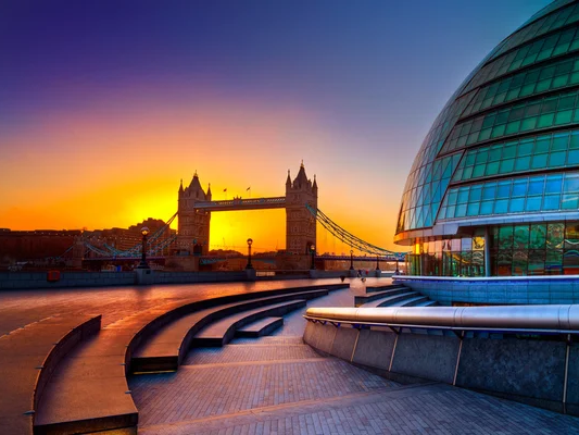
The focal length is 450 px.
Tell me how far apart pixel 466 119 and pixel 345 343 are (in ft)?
76.4

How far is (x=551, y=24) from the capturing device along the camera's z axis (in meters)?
27.9

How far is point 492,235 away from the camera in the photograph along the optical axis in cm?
2503

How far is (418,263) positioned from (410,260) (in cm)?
224

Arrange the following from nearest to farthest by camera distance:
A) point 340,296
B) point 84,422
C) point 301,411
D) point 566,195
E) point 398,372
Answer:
point 84,422 → point 301,411 → point 398,372 → point 566,195 → point 340,296

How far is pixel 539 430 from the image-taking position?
5902mm

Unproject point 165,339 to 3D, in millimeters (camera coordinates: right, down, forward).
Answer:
(-3059, 3026, 11115)

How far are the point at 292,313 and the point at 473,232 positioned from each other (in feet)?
40.2

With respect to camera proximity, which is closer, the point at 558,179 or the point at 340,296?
the point at 558,179

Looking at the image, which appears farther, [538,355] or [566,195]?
[566,195]

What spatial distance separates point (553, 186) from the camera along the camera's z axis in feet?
73.1

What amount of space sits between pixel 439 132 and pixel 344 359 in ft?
84.0

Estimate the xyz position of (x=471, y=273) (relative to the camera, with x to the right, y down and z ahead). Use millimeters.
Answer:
(10847, 3327, 26114)

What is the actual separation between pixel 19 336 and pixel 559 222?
23.1 meters

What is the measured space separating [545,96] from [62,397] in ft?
89.1

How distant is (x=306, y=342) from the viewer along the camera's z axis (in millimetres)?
13927

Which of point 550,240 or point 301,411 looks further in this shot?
point 550,240

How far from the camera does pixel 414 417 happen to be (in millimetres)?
6369

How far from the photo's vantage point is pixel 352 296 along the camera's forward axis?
2773 cm

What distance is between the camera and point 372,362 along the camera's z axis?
31.8 ft

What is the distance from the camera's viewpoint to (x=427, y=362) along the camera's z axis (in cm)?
830

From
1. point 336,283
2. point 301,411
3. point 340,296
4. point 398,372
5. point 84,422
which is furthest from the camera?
point 336,283

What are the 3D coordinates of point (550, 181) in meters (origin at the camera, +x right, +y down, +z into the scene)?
(13.43, -1.87, 22.52)
